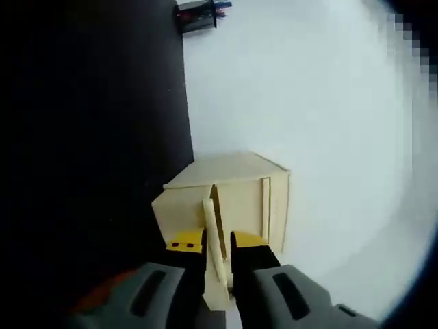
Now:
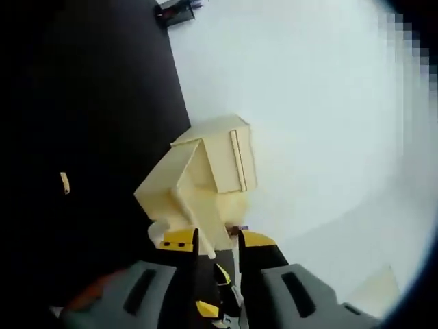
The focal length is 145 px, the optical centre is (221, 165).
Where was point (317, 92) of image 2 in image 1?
[317, 139]
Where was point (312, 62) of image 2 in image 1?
[314, 107]
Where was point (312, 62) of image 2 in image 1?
[314, 108]
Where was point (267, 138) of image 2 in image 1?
hidden
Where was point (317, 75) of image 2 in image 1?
[317, 121]
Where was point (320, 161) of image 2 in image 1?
[314, 208]
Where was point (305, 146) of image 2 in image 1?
[300, 194]
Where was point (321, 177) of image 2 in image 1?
[315, 224]
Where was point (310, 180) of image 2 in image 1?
[303, 227]
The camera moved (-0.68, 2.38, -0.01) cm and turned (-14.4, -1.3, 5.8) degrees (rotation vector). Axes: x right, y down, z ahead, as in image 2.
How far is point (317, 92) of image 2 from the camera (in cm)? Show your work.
Same point in image 1: (317, 139)
Lens distortion: too large to triangulate
Estimated depth ≈ 30.9 cm
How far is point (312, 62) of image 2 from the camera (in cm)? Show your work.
Same point in image 1: (314, 108)
Lens distortion: too large to triangulate
Estimated depth ≈ 26.9 cm
